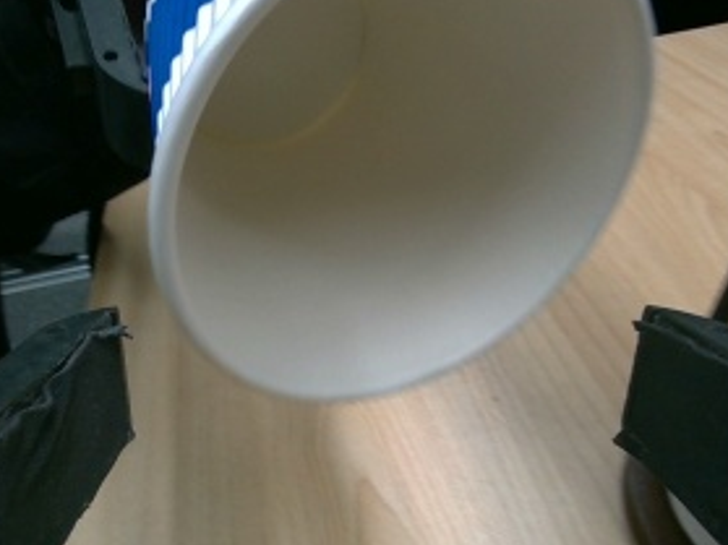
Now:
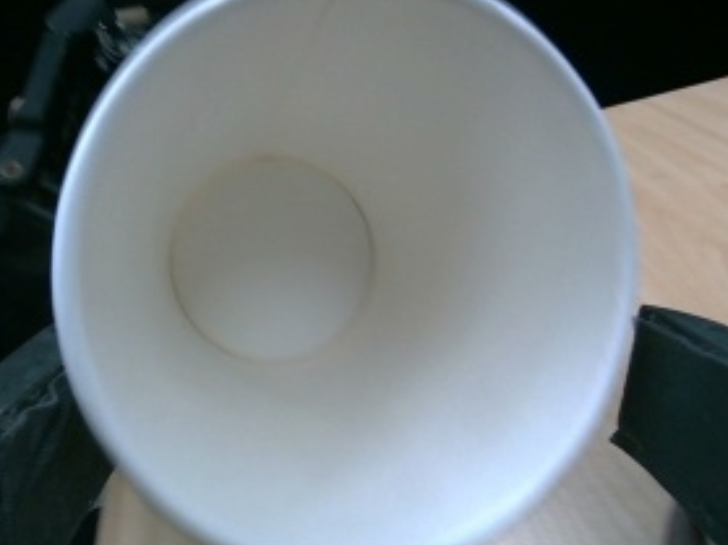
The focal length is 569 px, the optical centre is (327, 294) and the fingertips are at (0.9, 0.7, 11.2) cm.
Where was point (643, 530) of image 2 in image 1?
[602, 459]
